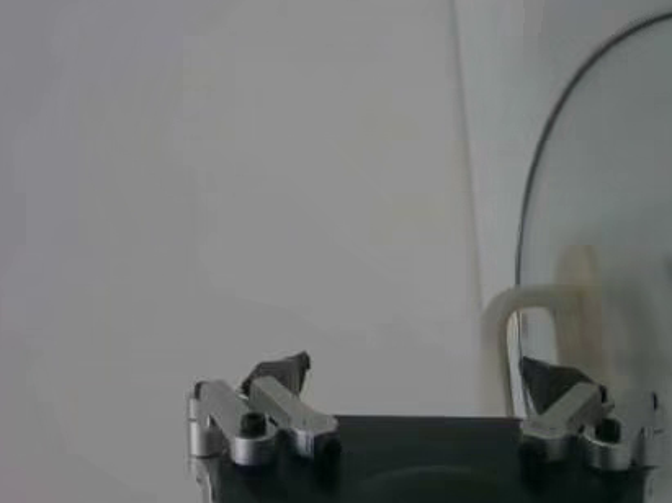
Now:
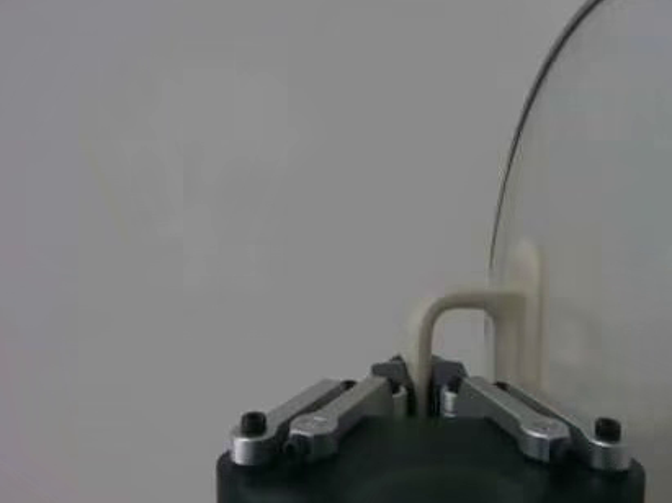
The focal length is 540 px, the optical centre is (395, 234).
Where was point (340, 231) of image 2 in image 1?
out of view
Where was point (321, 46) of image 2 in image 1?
out of view
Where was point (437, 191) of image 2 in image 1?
[109, 357]
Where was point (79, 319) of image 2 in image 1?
out of view
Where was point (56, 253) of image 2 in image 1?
out of view
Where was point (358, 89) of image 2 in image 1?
[9, 239]
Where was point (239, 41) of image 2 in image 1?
out of view
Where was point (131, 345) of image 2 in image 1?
out of view
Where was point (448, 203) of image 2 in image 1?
[123, 370]
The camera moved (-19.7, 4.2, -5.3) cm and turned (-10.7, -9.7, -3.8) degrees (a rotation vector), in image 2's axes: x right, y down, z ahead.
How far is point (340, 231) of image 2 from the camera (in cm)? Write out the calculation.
Match in image 1: out of view, so can't triangulate
Estimated depth ≈ 53.4 cm
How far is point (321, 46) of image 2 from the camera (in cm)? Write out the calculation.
Match in image 1: out of view, so can't triangulate
Estimated depth ≈ 52.0 cm
